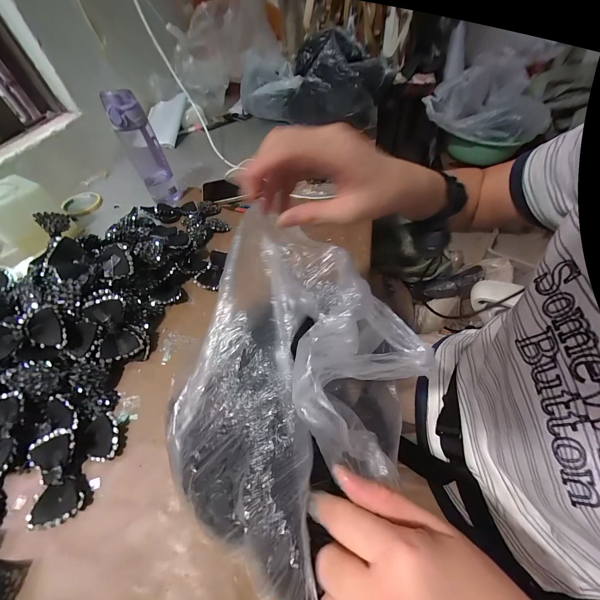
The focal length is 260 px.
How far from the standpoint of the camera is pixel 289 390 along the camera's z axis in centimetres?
18.5

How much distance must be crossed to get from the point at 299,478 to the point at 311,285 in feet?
0.52

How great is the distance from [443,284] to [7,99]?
1.54 m

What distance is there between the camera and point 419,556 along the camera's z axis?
119 mm

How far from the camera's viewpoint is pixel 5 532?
0.922 feet

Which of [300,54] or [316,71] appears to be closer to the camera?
[316,71]

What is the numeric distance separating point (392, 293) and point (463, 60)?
3.226 feet

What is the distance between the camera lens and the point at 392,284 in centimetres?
114.9

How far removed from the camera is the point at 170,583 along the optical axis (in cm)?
25.3

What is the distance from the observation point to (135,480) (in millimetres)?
306

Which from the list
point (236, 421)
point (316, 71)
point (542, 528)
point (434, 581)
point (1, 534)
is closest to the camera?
point (434, 581)

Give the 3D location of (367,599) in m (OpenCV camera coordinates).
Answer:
(0.031, 0.138, 0.120)

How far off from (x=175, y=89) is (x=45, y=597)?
121.9 cm

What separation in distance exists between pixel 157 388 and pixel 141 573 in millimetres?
187

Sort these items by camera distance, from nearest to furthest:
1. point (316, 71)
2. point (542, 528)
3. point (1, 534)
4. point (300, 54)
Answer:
point (542, 528) < point (1, 534) < point (316, 71) < point (300, 54)

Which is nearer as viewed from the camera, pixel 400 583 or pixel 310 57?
pixel 400 583

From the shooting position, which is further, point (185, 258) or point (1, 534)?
point (185, 258)

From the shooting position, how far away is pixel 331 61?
2.370 feet

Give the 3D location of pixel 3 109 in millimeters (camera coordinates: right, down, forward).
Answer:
(-705, -454, 618)

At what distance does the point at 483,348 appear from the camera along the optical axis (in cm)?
33.7

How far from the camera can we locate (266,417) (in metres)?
0.17

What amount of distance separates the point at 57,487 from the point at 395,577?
37.6 centimetres

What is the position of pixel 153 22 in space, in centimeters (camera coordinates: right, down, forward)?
(-38.6, -73.3, 68.5)
